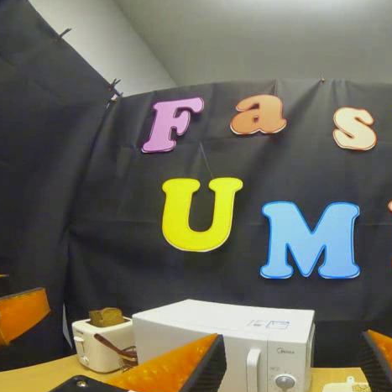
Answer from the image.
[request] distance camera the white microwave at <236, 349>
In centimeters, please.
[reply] around 42.9 cm
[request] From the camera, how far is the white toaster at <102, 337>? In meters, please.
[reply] around 0.573 m
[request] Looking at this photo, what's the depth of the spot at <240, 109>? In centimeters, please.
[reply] around 114.0 cm
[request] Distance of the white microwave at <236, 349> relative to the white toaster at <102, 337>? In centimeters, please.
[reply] around 36.0 cm
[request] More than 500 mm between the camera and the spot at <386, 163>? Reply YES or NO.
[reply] YES
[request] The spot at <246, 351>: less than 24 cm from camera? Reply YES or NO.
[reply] NO
